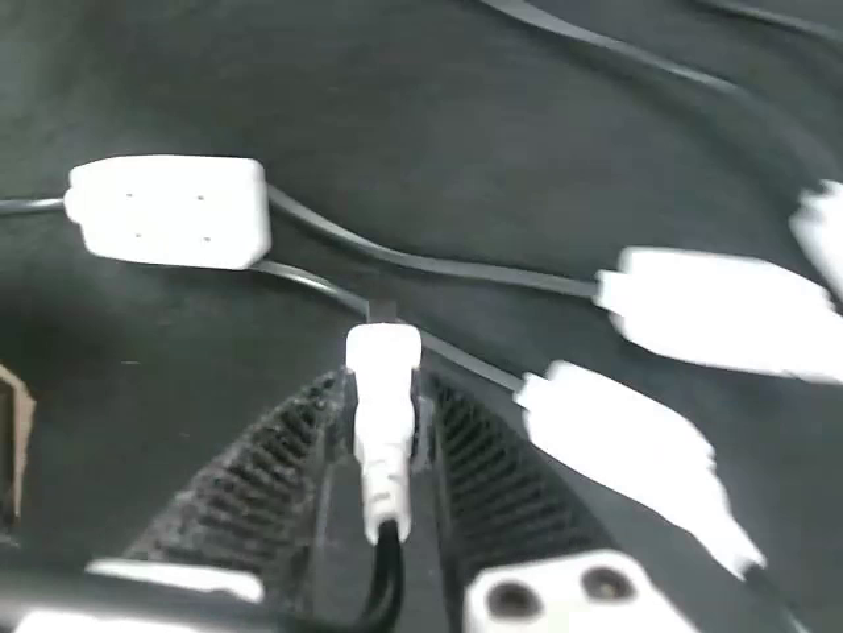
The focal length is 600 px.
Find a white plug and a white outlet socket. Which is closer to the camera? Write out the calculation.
White plug: at (382, 363), depth ≈ 13.1 cm
White outlet socket: at (169, 211), depth ≈ 17.6 cm
Comparison: 13.1 < 17.6
Answer: white plug
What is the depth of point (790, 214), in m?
0.19
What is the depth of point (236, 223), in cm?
17.5
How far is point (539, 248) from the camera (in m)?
0.19
